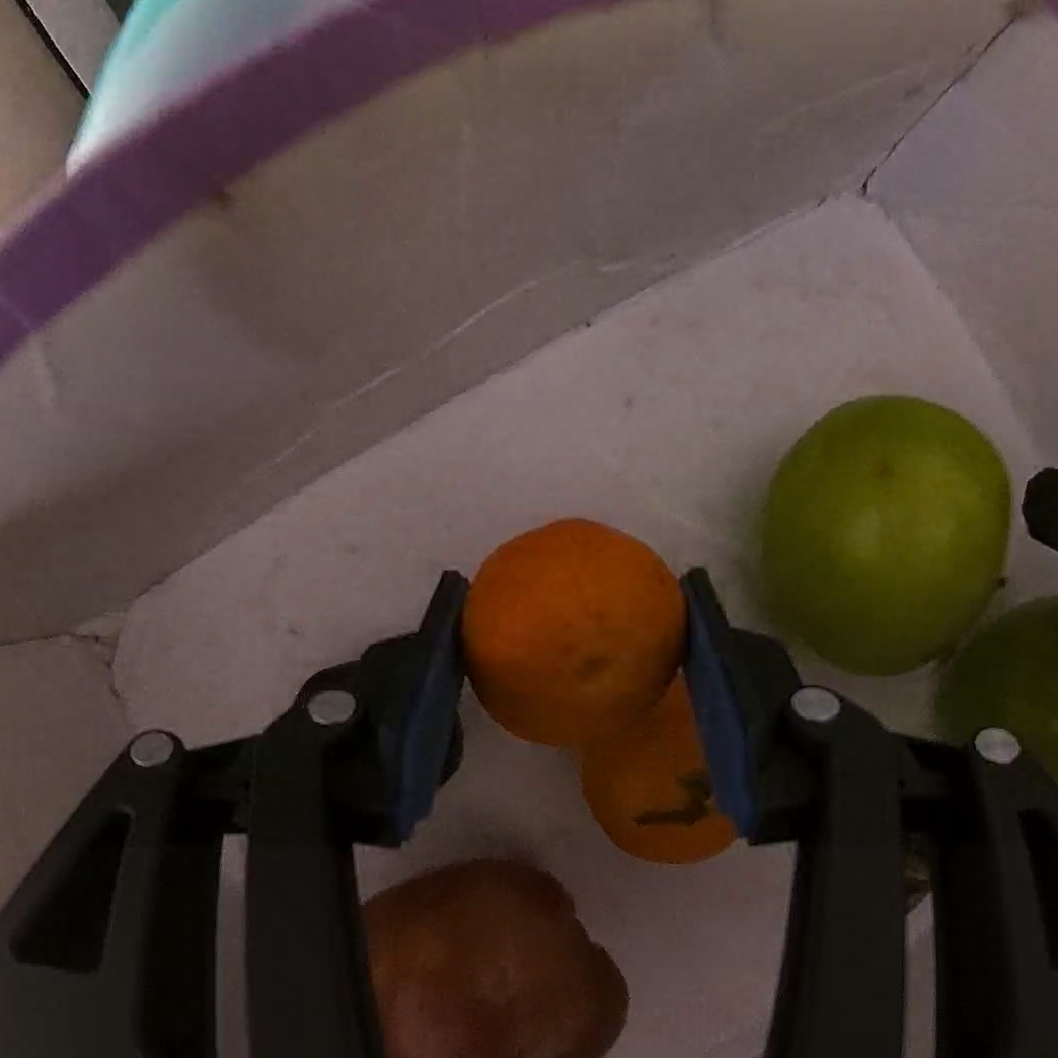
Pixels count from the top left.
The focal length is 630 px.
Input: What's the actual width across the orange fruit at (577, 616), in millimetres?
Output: About 39 millimetres.
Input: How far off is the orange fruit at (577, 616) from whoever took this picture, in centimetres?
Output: About 9.6 centimetres.
